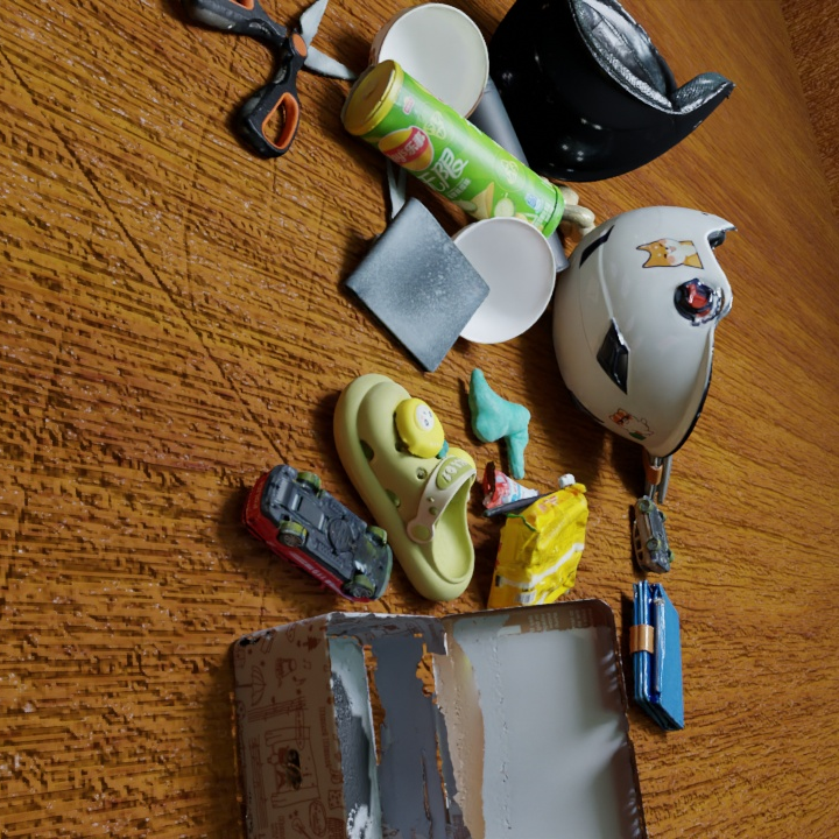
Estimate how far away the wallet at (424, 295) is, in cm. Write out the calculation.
Opposite edges: (378, 237), (463, 328)
Real size parallel to the image plane: about 10.5 cm
Apparent size = sqrt((463 - 378)^2 + (328 - 237)^2) = 125 px
Focal length: about 1070 px
Distance = focal length * real size / apparent size = 1070 * 10.5 / 125 = 89.9 cm
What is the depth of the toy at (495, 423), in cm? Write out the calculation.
Opposite edges: (476, 368), (522, 478)
Real size parallel to the image plane: about 11.0 cm
Apparent size = sqrt((522 - 476)^2 + (478 - 368)^2) = 119 px
Distance = focal length * real size / apparent size = 1070 * 11.0 / 119 = 98.9 cm
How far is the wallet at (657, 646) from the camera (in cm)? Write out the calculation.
Opposite edges: (657, 582), (663, 729)
Real size parallel to the image plane: about 15.5 cm
Apparent size = sqrt((663 - 657)^2 + (729 - 582)^2) = 147 px
Distance = focal length * real size / apparent size = 1070 * 15.5 / 147 = 112.8 cm
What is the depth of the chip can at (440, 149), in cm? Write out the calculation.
Opposite edges: (354, 84), (558, 225)
Real size parallel to the image plane: about 22.4 cm
Apparent size = sqrt((558 - 354)^2 + (225 - 84)^2) = 248 px
Distance = focal length * real size / apparent size = 1070 * 22.4 / 248 = 96.6 cm
